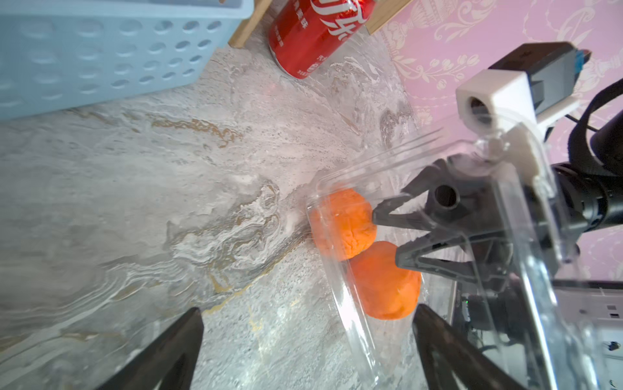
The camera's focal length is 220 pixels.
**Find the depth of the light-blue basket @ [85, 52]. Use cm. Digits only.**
9.7

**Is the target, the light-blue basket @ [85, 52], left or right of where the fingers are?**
left

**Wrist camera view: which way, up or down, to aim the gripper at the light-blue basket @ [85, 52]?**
up

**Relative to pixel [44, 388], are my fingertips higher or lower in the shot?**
higher

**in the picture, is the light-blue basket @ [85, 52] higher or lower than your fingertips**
higher

